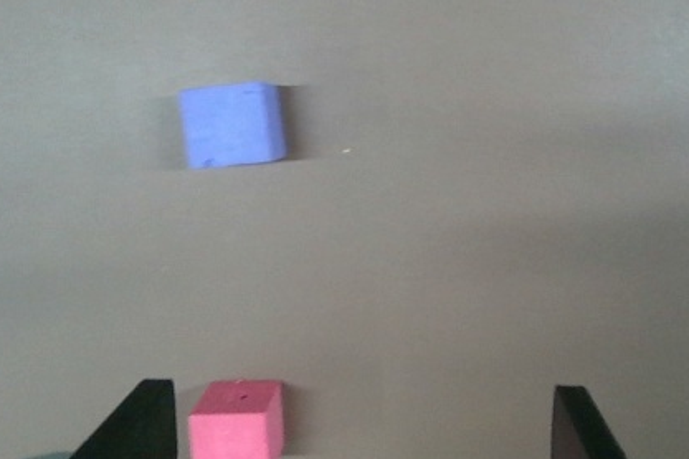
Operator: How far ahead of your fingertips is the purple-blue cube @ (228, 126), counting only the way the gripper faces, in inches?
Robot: 12.2 inches more.
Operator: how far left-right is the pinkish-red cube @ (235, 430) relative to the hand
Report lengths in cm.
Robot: Should be 12.2 centimeters to the left.
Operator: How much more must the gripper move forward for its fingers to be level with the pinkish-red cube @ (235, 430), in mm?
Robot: 317 millimeters in the pointing direction.
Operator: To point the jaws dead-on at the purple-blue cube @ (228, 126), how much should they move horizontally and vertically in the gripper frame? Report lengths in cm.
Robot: In the end effector's frame, pointing the fingers straight at the purple-blue cube @ (228, 126) calls for a shift of 11.9 centimeters to the left and 7.4 centimeters up.
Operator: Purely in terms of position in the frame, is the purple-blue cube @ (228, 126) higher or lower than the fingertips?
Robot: The purple-blue cube @ (228, 126) is higher in the frame.
